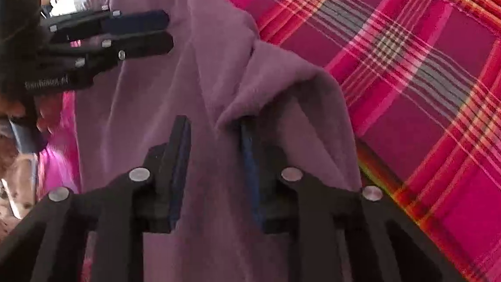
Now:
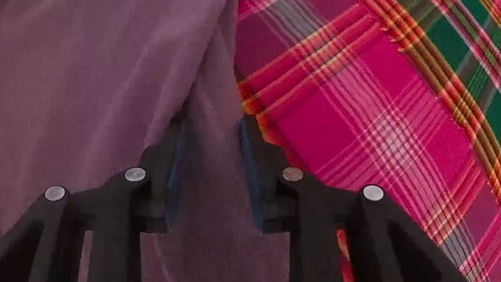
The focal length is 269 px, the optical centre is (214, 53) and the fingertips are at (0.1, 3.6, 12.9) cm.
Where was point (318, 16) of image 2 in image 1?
[466, 75]
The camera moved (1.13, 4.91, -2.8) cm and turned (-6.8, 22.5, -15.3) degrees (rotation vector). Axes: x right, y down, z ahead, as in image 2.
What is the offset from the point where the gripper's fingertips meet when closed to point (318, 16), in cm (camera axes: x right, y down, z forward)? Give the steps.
In image 1: (466, 75)
Lens distortion: too large to triangulate
Depth by eye ~ 16.3 cm
Right of the camera ~ 6.7 cm
Down from the camera ~ -2.4 cm
Offset = (right, down, depth) - fingertips = (6.7, -2.4, 16.3) - (0.1, 3.6, 12.9) = (6.6, -6.0, 3.4) cm
If I closed now, would that point be between the fingertips? no
